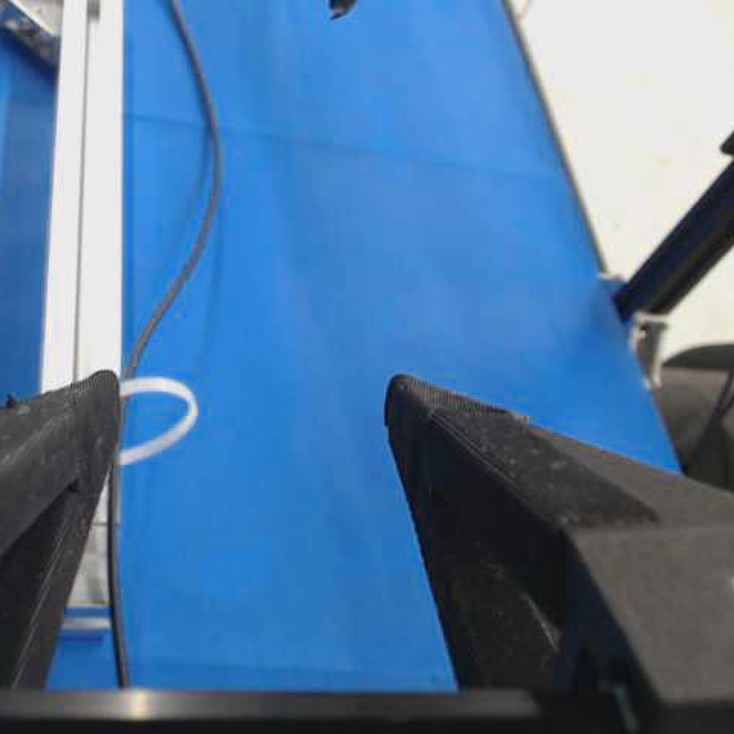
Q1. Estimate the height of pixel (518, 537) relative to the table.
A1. Its height is 26.6 centimeters.

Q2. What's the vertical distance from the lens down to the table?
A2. The camera is at 33.1 centimeters.

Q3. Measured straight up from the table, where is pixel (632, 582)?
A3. It's 28.0 centimeters up.

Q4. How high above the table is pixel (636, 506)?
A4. Its height is 27.4 centimeters.

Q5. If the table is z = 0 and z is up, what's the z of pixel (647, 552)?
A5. It's 27.9 centimeters up.

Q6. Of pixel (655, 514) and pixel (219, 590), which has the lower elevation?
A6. It's pixel (219, 590).

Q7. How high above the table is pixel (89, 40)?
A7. It's 2.9 centimeters up.

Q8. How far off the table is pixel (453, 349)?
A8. It's 0.0 centimeters up.

